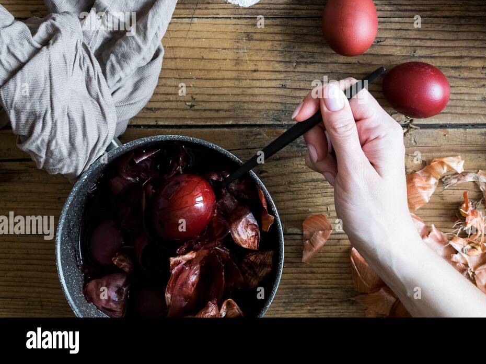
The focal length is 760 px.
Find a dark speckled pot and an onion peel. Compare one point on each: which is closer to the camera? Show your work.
Dark speckled pot: at (74, 225), depth ~ 55.6 cm
Onion peel: at (429, 179), depth ~ 62.4 cm
Depths: 55.6 < 62.4
Closer: dark speckled pot
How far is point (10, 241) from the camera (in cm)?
62.0
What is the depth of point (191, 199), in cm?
53.5
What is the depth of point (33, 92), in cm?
55.1
